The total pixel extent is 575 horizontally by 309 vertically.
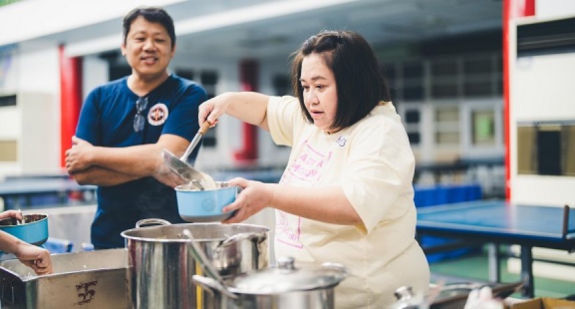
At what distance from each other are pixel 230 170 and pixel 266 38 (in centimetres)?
270

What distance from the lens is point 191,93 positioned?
2469 mm

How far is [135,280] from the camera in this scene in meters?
1.42

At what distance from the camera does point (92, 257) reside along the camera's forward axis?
6.30 ft

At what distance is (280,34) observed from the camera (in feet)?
38.1

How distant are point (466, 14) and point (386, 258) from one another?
9.33 meters

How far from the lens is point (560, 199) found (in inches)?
190

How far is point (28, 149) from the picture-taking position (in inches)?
466

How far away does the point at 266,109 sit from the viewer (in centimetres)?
201

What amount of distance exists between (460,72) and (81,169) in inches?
475

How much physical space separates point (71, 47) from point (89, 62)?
0.64 meters

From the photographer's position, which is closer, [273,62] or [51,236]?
[51,236]

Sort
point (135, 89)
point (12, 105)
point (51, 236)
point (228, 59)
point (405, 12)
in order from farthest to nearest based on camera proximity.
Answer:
point (228, 59), point (12, 105), point (405, 12), point (51, 236), point (135, 89)

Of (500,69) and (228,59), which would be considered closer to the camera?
(500,69)

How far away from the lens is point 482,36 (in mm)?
12445

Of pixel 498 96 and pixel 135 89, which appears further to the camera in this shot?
pixel 498 96

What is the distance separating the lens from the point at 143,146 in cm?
227

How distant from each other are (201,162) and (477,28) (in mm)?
6921

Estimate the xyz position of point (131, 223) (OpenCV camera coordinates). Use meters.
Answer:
(-0.60, 0.26, 2.33)

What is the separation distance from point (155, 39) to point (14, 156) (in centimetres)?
1066

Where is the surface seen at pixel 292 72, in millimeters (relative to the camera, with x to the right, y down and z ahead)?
(16, -243, 1805)

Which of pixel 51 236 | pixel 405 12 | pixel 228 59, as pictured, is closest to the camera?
pixel 51 236

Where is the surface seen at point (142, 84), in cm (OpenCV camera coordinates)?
(-58, -28, 246)
